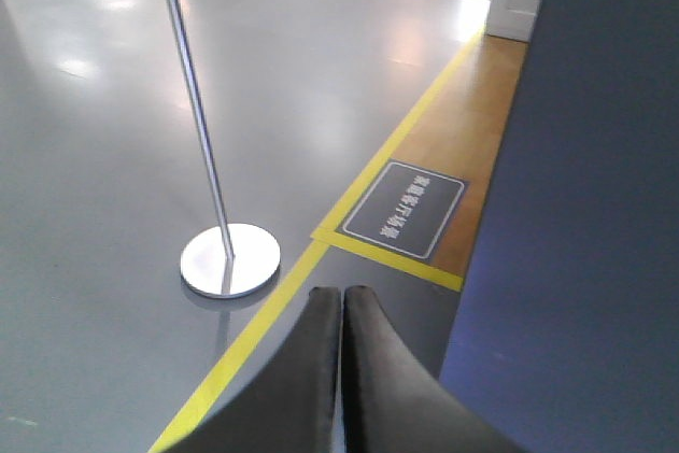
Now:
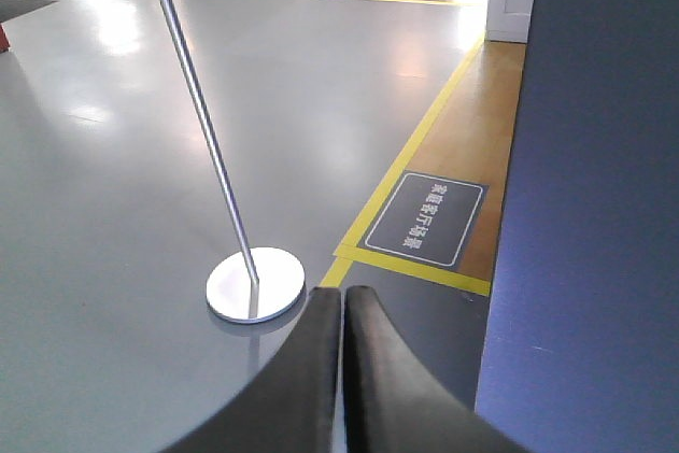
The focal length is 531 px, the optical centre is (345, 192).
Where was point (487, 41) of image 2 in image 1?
[486, 35]
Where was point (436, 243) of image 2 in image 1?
[412, 235]
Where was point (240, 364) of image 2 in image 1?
[208, 337]
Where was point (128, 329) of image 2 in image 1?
[99, 293]
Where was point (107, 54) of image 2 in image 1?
[99, 8]
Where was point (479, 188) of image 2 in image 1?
[460, 184]
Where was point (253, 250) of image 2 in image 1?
[231, 225]
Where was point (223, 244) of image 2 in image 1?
[201, 217]
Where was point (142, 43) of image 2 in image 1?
[137, 0]
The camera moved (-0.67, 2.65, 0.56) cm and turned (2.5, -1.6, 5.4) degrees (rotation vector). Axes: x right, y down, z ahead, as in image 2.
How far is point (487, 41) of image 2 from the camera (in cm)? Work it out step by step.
Same point in image 1: (486, 35)
Lens distortion: small
With the camera's turn undone = (486, 35) rotated by (-2.5, 1.6, -5.4) degrees = (486, 46)
Parallax in y = 46 - 41 = 5 px, too small to triangulate
Depth by eye ≈ 292.1 cm
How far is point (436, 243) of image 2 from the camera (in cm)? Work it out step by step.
Same point in image 1: (412, 235)
Lens distortion: small
With the camera's turn undone = (412, 235) rotated by (-2.5, 1.6, -5.4) degrees = (432, 251)
Parallax in y = 251 - 243 = 8 px, too small to triangulate
Depth by eye ≈ 162.5 cm
